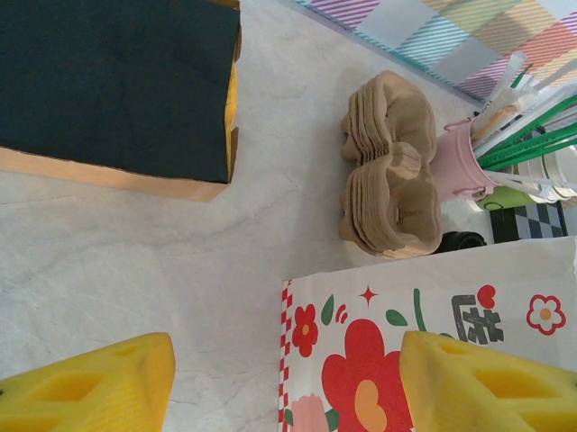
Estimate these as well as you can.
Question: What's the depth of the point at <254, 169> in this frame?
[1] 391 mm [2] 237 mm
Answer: [1]

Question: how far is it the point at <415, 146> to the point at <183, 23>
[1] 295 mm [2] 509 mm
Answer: [1]

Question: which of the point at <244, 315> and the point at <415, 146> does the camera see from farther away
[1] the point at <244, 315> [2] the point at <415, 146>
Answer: [2]

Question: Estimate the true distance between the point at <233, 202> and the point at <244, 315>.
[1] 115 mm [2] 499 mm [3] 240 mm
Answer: [1]

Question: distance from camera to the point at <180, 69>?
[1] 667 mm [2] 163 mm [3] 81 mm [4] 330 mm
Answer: [4]

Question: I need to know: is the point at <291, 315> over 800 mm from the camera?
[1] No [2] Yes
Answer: [1]

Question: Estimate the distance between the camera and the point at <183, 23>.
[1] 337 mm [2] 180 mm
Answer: [1]

